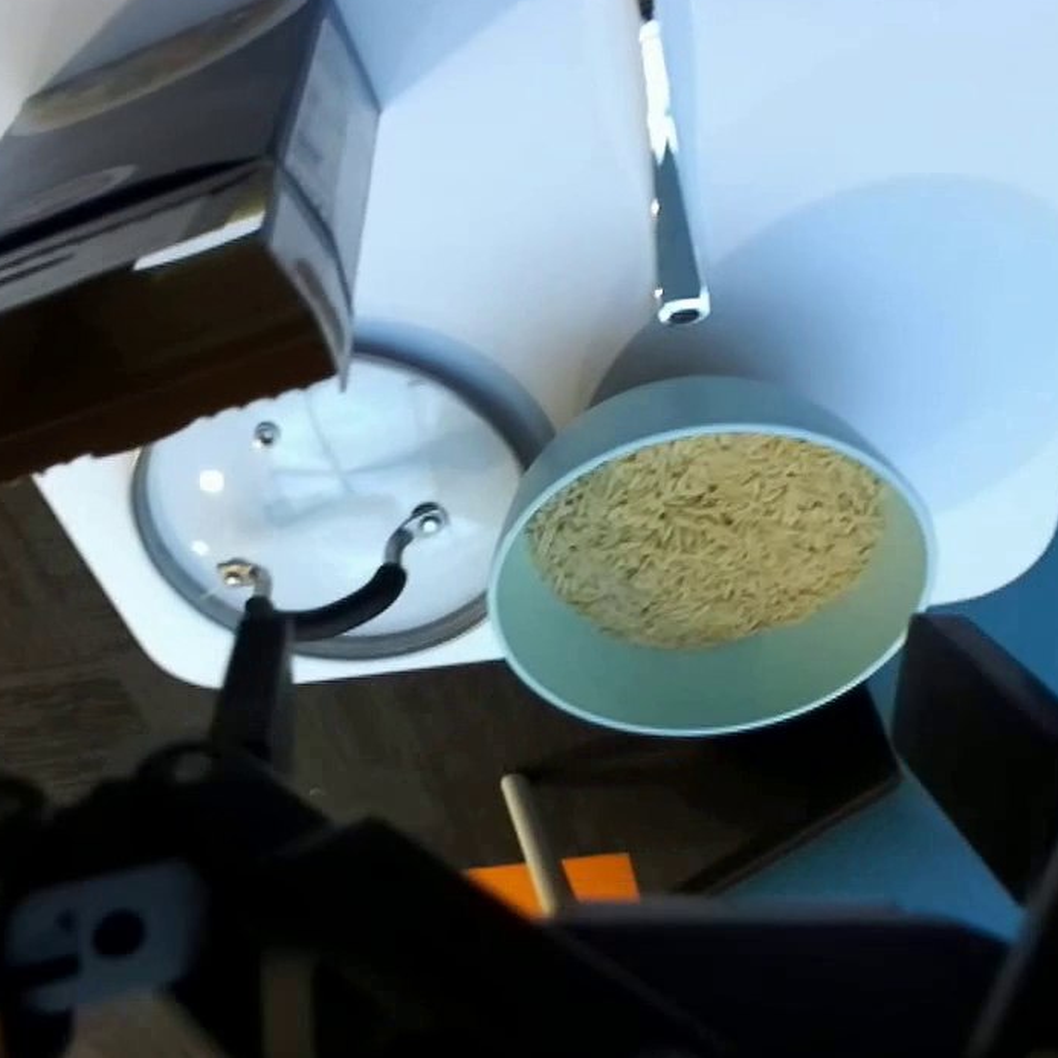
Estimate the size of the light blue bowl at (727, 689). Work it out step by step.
Physical size ≈ 15.0 cm
Edge pixels: (500, 542), (931, 573)
Apparent size = √((931 − 500)² + (573 − 542)²) = 432 px
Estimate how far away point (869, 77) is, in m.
0.341
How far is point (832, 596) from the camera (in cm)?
42.4
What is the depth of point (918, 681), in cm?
15.6
